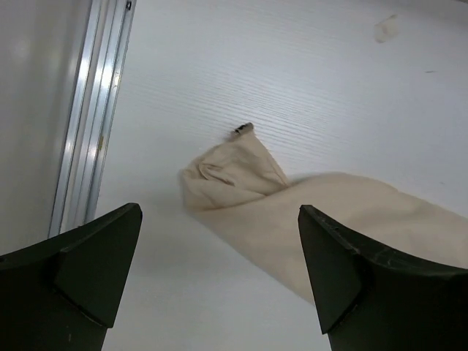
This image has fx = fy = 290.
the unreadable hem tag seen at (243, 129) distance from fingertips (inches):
6.4
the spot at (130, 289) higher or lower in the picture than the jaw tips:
lower
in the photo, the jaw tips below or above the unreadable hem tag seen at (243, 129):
below
